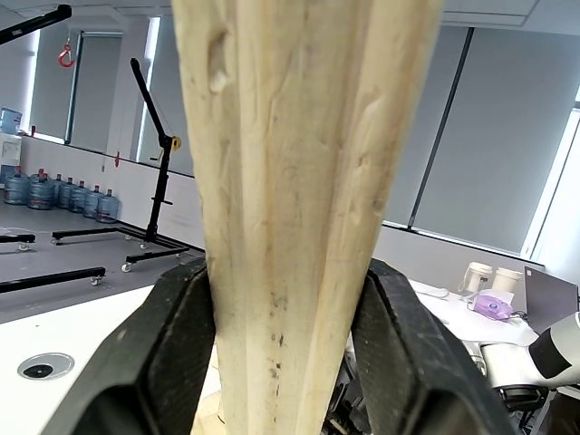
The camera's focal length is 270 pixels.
pixel (323, 352) distance to camera	8 centimeters.
pixel (177, 351) distance from viewpoint	6 centimeters.
nearer to lens (pixel (510, 372) / pixel (217, 338))	Pixel (217, 338).
pixel (355, 329) observed depth	8 centimeters.
measured depth of pixel (366, 223)	6 centimeters.
